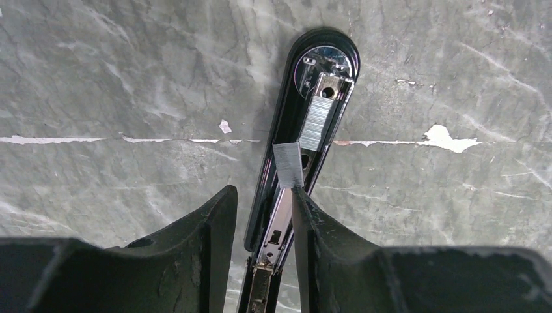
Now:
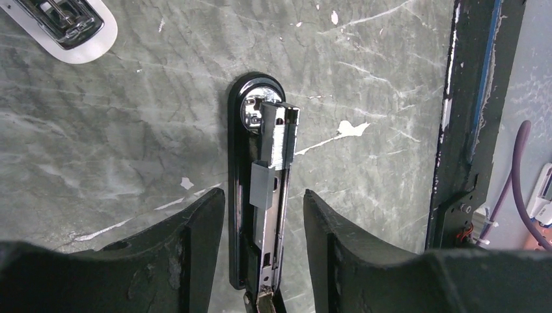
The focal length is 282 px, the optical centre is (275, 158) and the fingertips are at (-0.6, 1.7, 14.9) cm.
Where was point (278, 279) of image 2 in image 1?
[281, 261]
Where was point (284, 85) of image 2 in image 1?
[365, 53]
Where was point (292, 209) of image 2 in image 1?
[333, 201]
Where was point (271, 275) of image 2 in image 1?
[276, 254]
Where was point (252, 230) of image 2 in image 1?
[271, 201]
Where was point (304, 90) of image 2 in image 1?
[393, 68]
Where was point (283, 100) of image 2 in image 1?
[355, 71]
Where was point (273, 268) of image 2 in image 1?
[280, 248]
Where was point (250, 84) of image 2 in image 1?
[317, 40]
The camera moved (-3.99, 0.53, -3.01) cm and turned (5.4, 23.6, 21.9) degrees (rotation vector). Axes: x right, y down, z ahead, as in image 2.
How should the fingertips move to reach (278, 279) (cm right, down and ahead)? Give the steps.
Match in image 1: (281, 261)
Lens distortion: small
Without the rotation = (281, 261) rotated by (-5.4, -23.6, -21.9) degrees = (209, 311)
Parallax in x = 209 - 278 = -69 px
Pixels from centre = 209 - 275 = -66 px
Depth = (focal length * move right - pixels from centre * move ahead) / parallax = (282 * (-3.99) - (-66) * (-3.01)) / (-69) = (-1125.18 - 198.66) / (-69) = -1323.84 / (-69) = 19.2 cm
Right of the camera = (x - centre x) * depth / focal length = (278 - 275) * 19.2 / 282 = 0.2 cm
Down from the camera = (y - centre y) * depth / focal length = (279 - 158) * 19.2 / 282 = 8.2 cm
Offset = (right, down, depth) - fingertips = (0.2, 8.2, 19.2) - (-0.6, 1.7, 14.9) = (0.8, 6.5, 4.3) cm
Is that point where the fingertips would close? no
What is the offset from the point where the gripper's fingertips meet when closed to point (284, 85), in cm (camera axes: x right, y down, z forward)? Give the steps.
Match in image 1: (365, 53)
Lens distortion: small
Without the rotation = (365, 53) rotated by (-5.4, -23.6, -21.9) degrees = (209, 81)
Parallax in x = 209 - 284 = -75 px
Pixels from centre = 209 - 275 = -66 px
Depth = (focal length * move right - pixels from centre * move ahead) / parallax = (282 * (-3.99) - (-66) * (-3.01)) / (-75) = (-1125.18 - 198.66) / (-75) = -1323.84 / (-75) = 17.7 cm
Right of the camera = (x - centre x) * depth / focal length = (284 - 275) * 17.7 / 282 = 0.6 cm
Down from the camera = (y - centre y) * depth / focal length = (85 - 158) * 17.7 / 282 = -4.6 cm
Offset = (right, down, depth) - fingertips = (0.6, -4.6, 17.7) - (-0.6, 1.7, 14.9) = (1.2, -6.3, 2.8) cm
Is that point where the fingertips would close? no
